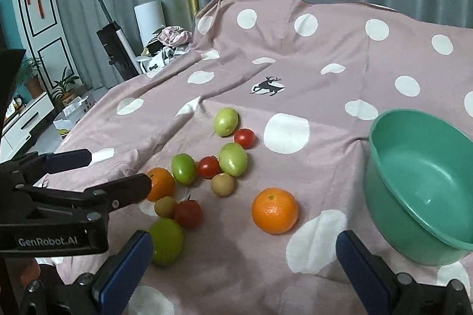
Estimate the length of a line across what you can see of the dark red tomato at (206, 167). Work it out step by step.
Actual span ≈ 2.9 cm
Edge pixels: (197, 171), (218, 164)
Apparent span = sqrt((218 - 197)^2 + (171 - 164)^2) = 22 px
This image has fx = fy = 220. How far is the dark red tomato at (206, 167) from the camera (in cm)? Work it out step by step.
Depth = focal length * actual span / apparent span = 220 * 2.9 / 22 = 29.0 cm
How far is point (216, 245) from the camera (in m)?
0.214
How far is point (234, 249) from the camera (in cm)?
21.0
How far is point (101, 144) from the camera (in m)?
0.361
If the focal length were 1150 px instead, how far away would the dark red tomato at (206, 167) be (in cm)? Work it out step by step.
Depth = focal length * actual span / apparent span = 1150 * 2.9 / 22 = 151.6 cm
